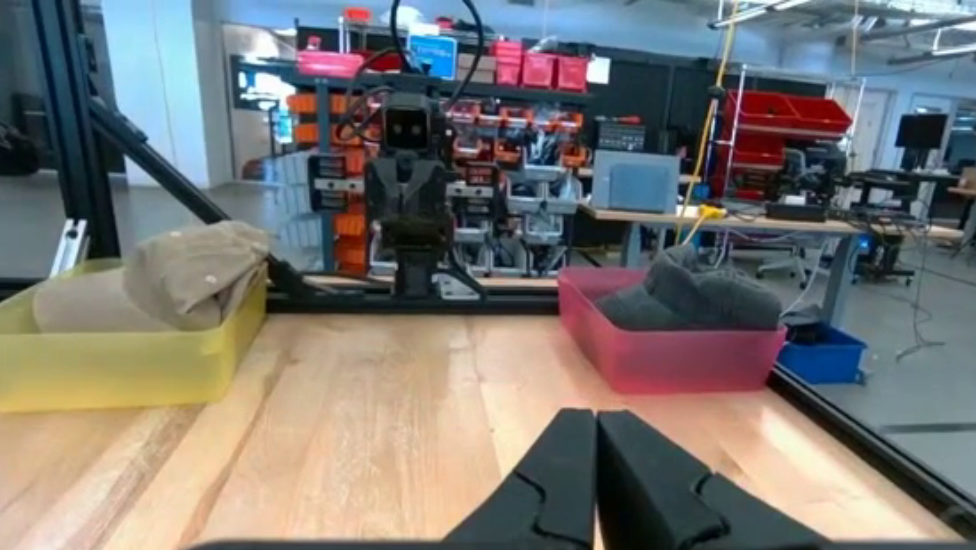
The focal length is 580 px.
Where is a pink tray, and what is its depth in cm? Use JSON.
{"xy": [646, 362], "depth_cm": 55.1}
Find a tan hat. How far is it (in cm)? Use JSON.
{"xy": [180, 283], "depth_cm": 49.2}
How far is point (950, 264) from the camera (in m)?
5.077
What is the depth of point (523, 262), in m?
2.457
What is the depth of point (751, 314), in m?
0.572
